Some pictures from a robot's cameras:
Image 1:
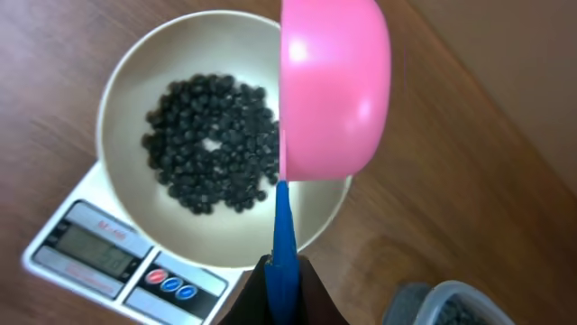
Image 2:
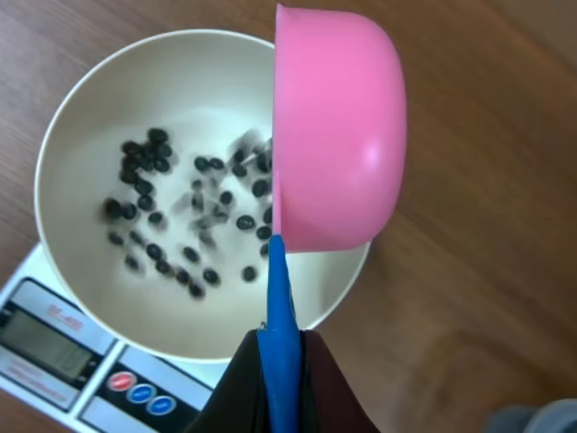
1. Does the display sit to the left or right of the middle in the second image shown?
left
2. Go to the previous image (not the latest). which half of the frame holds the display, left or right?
left
